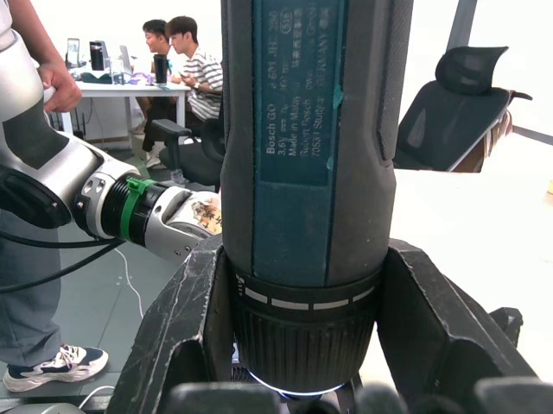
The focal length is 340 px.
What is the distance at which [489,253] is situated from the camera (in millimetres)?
421

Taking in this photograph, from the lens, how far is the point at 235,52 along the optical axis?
0.061 meters

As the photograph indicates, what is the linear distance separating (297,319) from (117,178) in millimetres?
245

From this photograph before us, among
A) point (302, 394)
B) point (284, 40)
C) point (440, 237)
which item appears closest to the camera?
point (284, 40)

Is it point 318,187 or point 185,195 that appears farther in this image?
point 185,195

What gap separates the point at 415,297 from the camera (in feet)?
0.214

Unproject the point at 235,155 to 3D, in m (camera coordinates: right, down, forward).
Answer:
(-0.008, -0.009, 0.066)

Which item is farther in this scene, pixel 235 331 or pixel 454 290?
pixel 235 331

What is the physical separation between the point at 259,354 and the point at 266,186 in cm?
4.3

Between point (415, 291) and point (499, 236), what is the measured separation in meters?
0.487

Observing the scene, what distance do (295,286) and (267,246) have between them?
0.010 metres

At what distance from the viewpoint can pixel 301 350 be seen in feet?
0.250

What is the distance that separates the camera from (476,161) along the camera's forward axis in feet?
3.616

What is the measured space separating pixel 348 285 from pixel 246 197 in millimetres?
28

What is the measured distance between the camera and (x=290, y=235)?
0.066 m

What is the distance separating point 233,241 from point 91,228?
0.247m

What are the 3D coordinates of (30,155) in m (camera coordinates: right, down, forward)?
(-0.183, -0.036, 0.247)

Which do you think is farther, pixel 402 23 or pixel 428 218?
pixel 428 218

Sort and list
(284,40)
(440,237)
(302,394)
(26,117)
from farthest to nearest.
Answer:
(440,237) → (26,117) → (302,394) → (284,40)

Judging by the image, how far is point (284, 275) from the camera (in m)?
0.068

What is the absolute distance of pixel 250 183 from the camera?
0.065m

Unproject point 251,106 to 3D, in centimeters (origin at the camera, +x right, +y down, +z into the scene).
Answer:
(-0.5, -1.8, 6.2)

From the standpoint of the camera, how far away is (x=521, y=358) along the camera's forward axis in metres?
0.055
